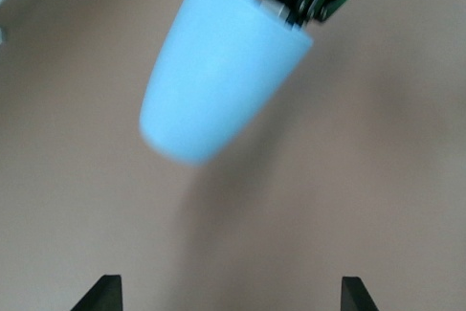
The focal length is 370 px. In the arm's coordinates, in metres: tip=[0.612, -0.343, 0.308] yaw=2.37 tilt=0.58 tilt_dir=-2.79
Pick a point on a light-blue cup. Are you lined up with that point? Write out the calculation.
Light-blue cup: at (229, 52)
Going straight down, the gripper lands at: (179, 302)
Offset right in the picture: about 0.002 m
Offset up in the picture: about 0.150 m
Picture right, in the arm's axes = (cos(yaw), sin(yaw)) = (cos(2.37), sin(2.37)) = (-0.717, 0.697)
Picture up, in the arm's axes = (-sin(yaw), cos(yaw)) = (-0.697, -0.717)
Move = offset right * picture right + offset up * picture up = 0.002 * (-0.717, 0.697) + 0.150 * (-0.697, -0.717) = (-0.106, -0.106) m
Goal = tip + move = (0.612, -0.343) + (-0.106, -0.106) = (0.506, -0.449) m
Length of the move = sqrt((-0.106)^2 + (-0.106)^2) = 0.150 m
Lined up (within 0.02 m)? 0.150 >= 0.02, so no
